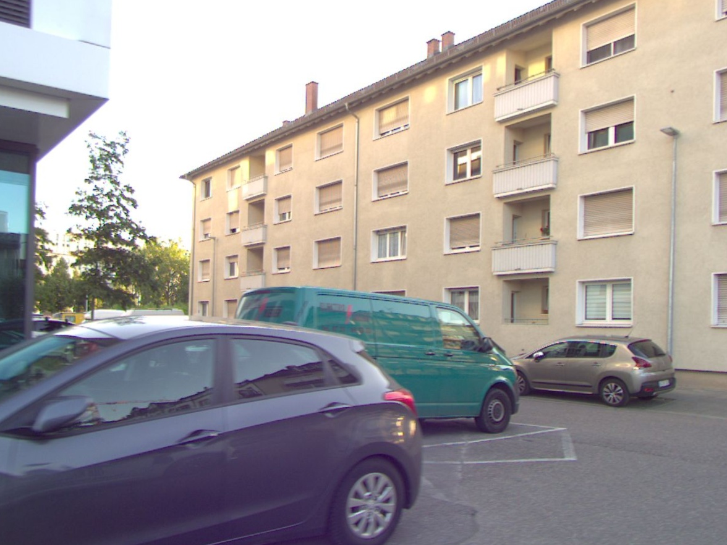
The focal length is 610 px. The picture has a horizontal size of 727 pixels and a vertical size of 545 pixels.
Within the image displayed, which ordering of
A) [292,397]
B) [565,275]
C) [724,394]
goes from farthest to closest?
1. [565,275]
2. [724,394]
3. [292,397]

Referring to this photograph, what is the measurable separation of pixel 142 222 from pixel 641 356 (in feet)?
52.9

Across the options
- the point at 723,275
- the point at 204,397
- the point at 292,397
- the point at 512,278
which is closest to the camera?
the point at 204,397

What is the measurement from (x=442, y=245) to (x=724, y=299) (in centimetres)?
1024

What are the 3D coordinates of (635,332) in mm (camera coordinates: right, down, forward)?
(8186, 1783, 19697)

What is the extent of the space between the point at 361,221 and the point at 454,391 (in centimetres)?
2081

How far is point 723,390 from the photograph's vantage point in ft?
58.5

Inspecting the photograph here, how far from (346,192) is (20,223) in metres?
24.2

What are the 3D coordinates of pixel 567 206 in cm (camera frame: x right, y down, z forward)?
(675, -210, 2173)

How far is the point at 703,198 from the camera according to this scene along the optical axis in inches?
739

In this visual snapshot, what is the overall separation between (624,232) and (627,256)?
2.88ft

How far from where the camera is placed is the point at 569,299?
21.4m

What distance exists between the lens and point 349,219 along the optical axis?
2998 cm

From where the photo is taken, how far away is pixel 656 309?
63.5ft

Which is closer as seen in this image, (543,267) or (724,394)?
(724,394)

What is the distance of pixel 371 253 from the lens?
29.0m

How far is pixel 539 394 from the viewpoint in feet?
57.4

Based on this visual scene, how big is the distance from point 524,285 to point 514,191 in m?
3.49

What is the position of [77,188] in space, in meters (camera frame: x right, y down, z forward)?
(-10.32, -2.93, 21.08)

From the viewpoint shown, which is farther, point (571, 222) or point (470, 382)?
point (571, 222)

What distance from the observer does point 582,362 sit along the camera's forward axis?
15960 millimetres

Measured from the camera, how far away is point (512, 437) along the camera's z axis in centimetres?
887

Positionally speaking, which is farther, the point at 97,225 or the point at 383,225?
the point at 383,225
